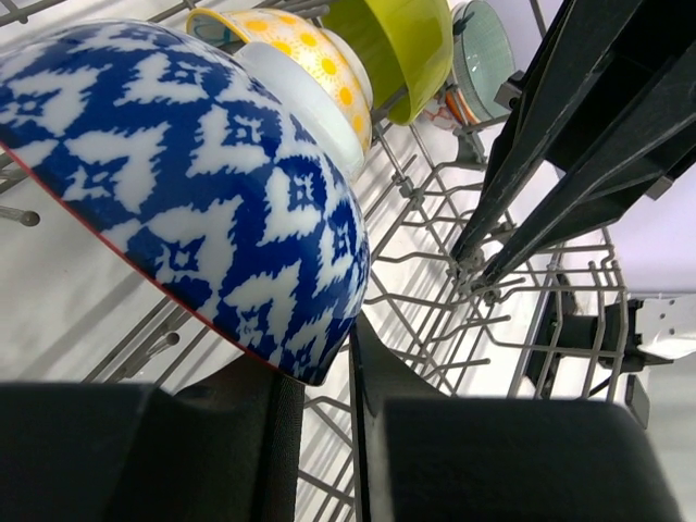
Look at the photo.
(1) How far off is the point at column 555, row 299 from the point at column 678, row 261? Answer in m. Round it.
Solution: 0.34 metres
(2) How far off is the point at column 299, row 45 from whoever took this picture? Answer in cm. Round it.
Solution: It's 16 centimetres away.
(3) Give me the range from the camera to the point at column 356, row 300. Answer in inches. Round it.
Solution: About 4 inches from the camera.
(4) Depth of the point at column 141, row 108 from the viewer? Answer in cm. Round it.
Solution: About 8 centimetres from the camera.
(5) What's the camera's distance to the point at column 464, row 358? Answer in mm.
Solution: It's roughly 488 millimetres from the lens.
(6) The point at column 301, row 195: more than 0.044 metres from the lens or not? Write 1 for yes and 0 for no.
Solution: 1
